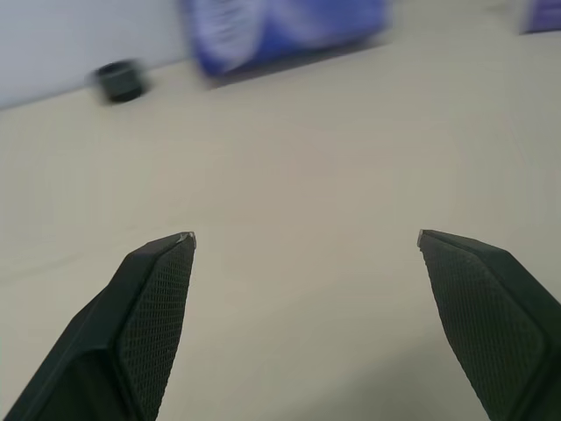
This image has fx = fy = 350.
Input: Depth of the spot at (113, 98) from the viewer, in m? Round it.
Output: 0.43
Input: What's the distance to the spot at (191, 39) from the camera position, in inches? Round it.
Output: 15
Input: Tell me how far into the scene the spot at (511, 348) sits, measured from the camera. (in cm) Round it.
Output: 6
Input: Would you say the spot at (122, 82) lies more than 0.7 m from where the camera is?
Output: No
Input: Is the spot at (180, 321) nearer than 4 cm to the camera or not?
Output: No
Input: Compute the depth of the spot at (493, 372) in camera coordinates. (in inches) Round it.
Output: 3
